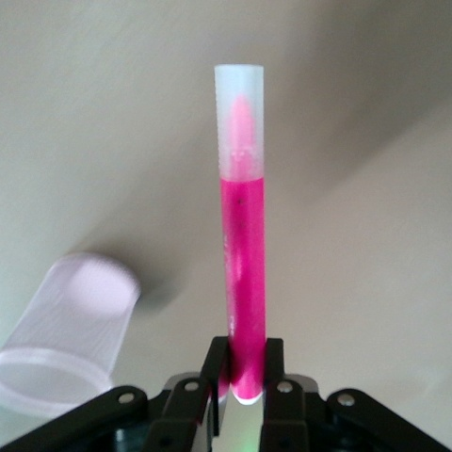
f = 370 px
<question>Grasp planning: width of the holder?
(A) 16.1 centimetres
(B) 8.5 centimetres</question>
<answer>(B)</answer>
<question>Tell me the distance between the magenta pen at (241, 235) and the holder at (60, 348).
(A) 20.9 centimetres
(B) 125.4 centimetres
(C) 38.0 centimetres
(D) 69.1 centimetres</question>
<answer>(A)</answer>
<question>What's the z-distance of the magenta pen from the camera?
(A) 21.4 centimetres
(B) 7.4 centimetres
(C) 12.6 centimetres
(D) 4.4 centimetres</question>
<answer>(C)</answer>
